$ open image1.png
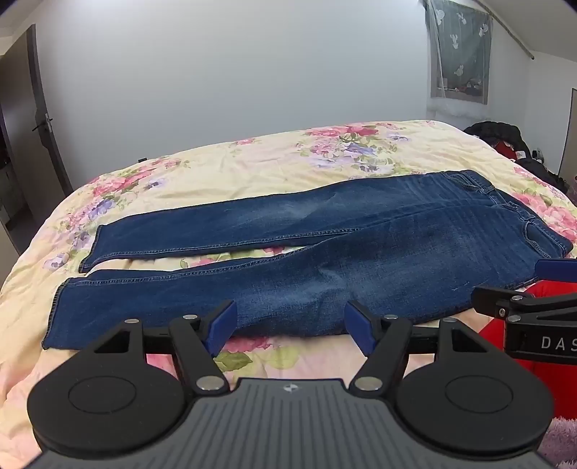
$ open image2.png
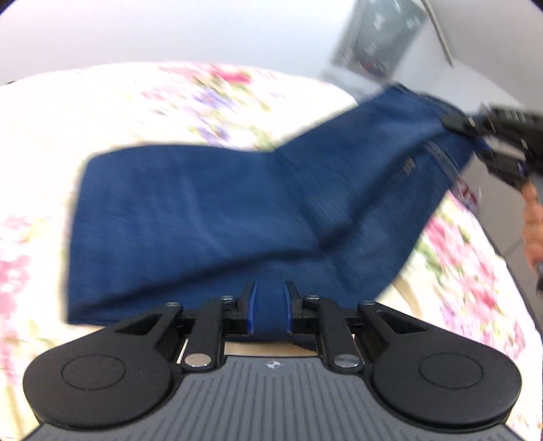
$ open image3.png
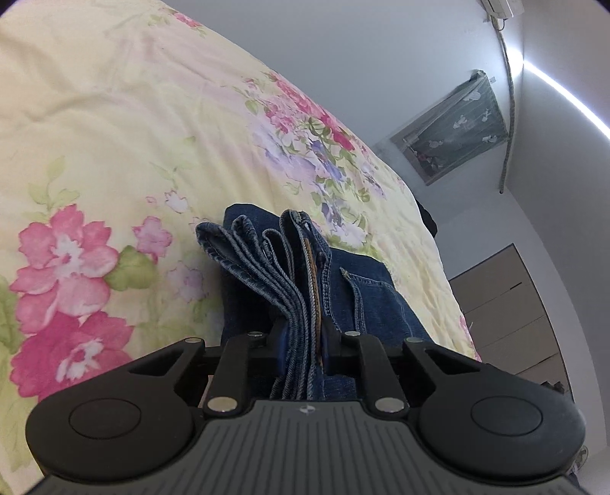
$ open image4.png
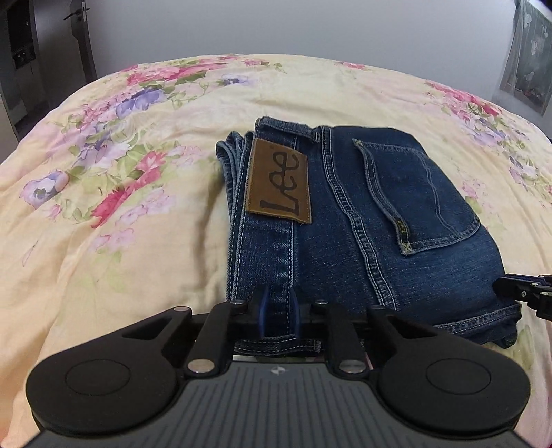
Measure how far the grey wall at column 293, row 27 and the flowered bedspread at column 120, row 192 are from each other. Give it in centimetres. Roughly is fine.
167 cm
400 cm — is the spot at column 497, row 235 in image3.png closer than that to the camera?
yes
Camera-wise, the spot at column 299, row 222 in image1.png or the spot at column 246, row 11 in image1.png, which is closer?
the spot at column 299, row 222 in image1.png
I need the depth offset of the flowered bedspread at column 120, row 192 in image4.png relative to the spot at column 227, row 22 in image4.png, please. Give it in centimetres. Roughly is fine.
-104 cm
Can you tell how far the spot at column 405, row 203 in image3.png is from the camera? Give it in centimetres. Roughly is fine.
82 cm
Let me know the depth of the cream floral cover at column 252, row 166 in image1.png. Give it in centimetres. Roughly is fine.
74 cm
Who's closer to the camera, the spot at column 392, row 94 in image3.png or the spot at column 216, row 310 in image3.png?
the spot at column 216, row 310 in image3.png
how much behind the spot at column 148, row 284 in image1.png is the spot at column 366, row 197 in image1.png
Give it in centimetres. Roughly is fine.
16 cm
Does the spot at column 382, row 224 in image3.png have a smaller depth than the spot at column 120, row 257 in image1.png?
no
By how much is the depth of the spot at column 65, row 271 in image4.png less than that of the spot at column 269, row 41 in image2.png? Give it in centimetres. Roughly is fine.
133 cm
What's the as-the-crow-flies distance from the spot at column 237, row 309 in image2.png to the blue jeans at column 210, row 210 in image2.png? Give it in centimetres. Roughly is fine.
18 cm
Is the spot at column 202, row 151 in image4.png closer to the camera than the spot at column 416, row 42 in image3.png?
yes
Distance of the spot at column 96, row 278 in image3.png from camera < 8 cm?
no
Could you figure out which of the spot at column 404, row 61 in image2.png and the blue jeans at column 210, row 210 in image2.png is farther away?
the spot at column 404, row 61 in image2.png
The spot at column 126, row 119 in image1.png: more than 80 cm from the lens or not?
yes
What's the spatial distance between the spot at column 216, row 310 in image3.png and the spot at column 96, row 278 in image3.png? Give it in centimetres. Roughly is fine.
9 cm
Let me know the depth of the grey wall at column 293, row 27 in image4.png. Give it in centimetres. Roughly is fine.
129 cm
